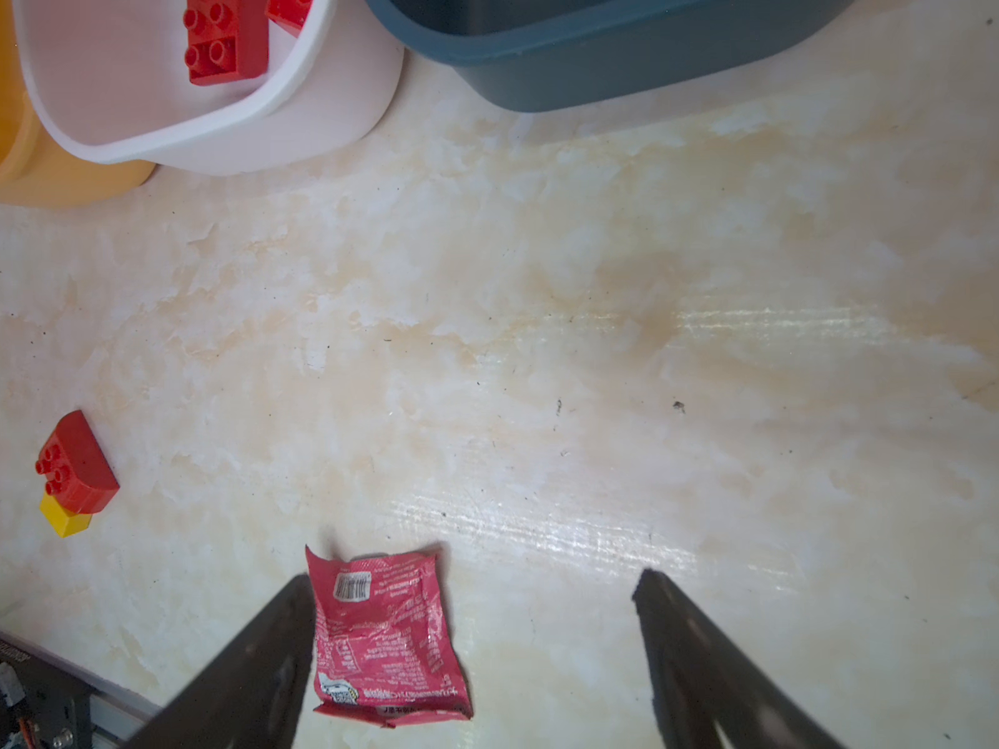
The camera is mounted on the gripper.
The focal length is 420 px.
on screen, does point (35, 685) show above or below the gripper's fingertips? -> Below
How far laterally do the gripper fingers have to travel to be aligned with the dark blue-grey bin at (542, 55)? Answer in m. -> 0.019 m to the right
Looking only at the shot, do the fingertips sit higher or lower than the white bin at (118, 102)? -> Lower
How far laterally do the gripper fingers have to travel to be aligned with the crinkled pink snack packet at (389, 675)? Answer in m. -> 0.040 m to the left
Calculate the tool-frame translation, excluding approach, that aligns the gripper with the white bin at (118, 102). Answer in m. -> 0.171 m to the left; 0.100 m up
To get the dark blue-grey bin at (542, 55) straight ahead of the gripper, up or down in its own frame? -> Up
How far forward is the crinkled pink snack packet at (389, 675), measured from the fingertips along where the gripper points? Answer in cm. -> 5.4 cm
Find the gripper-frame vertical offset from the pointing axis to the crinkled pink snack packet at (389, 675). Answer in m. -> 0.128 m down
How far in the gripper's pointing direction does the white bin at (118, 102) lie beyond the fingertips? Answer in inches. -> 6.8 in
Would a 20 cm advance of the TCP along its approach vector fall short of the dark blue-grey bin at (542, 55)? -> No
